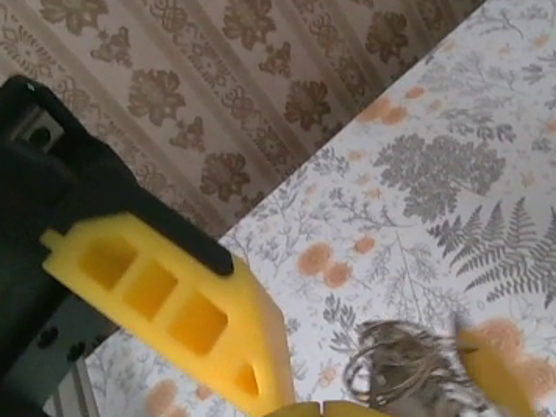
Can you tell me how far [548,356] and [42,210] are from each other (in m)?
0.38

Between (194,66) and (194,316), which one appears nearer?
(194,316)

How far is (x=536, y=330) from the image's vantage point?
0.43m

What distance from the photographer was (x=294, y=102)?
0.79 meters

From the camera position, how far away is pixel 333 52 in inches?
30.70

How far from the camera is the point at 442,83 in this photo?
2.267ft

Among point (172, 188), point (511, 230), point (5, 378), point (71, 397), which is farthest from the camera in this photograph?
point (172, 188)

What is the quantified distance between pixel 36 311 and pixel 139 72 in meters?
0.56

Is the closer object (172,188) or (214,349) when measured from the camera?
(214,349)

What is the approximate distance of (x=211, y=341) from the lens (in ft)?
0.44

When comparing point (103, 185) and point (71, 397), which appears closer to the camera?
point (103, 185)

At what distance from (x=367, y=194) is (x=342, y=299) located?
0.422 ft

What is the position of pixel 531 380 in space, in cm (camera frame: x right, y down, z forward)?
(17.5, 11.8, 41.0)

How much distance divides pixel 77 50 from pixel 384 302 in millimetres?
414

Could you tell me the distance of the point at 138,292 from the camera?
131mm

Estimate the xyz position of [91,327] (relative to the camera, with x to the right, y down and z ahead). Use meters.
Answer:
(-0.055, 0.035, 0.183)

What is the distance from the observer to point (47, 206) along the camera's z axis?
0.14 m

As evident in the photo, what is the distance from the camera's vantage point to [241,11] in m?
0.71

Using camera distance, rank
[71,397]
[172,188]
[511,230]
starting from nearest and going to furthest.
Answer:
1. [511,230]
2. [71,397]
3. [172,188]

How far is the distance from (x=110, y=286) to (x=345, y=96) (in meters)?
0.71

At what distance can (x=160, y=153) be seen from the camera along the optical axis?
0.74 meters

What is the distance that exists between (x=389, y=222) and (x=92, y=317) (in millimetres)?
440

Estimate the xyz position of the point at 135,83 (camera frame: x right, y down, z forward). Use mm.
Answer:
(-160, -141, 694)
